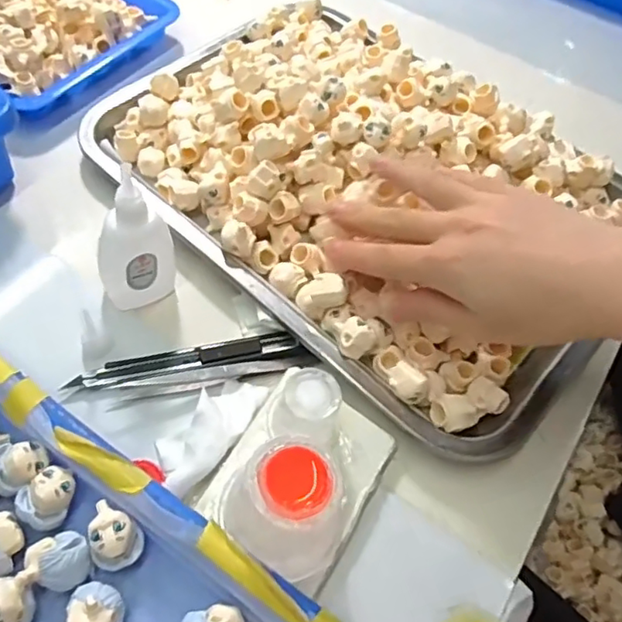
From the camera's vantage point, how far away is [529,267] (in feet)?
0.861

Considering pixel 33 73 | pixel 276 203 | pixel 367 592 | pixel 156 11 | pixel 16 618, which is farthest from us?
pixel 156 11

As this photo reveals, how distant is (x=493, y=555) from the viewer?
0.986 feet

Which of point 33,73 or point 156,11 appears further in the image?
point 156,11

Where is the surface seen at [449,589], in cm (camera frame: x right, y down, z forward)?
(6.6, 13.4, 28.7)

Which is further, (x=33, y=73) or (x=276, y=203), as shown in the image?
(x=33, y=73)

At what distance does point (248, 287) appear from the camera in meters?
0.341

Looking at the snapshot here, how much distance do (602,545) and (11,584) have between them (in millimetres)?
461

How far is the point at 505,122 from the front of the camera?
0.411 meters

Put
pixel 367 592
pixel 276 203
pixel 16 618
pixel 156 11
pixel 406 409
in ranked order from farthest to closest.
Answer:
pixel 156 11 > pixel 276 203 > pixel 406 409 > pixel 367 592 > pixel 16 618

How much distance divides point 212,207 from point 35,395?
0.161m

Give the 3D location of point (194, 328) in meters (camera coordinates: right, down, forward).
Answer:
(-0.070, 0.010, 0.343)

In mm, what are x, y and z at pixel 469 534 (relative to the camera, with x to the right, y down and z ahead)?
(80, 114, 304)

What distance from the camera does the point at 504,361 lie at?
1.103ft

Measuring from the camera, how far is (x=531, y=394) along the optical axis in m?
0.331

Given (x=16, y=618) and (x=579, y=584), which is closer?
(x=16, y=618)

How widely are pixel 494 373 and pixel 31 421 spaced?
245mm

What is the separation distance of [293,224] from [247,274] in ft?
0.179

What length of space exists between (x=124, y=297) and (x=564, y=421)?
263 mm

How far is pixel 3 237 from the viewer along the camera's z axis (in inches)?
13.95

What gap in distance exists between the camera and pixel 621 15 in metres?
0.565

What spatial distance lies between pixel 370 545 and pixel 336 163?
23.2 cm

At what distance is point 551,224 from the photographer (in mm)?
269
